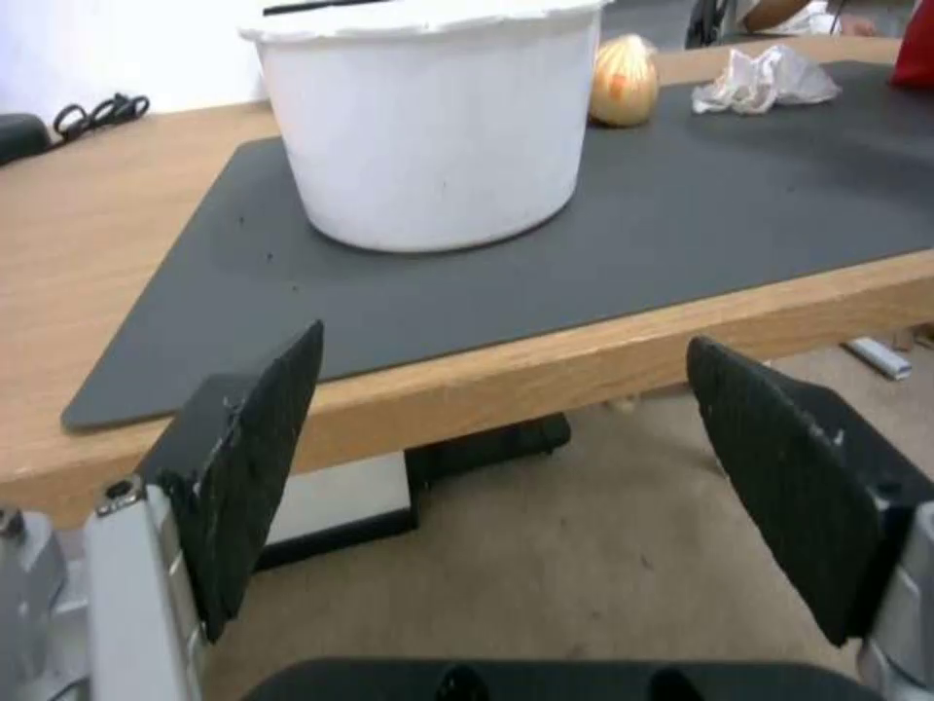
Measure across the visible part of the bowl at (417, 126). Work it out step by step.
Actual size: about 18.3 cm
Edges: (278, 126), (585, 126)
Size in the image = 585 - 278 = 307 px
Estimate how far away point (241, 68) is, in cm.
72.4
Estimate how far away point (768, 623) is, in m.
0.952
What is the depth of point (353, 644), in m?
0.971
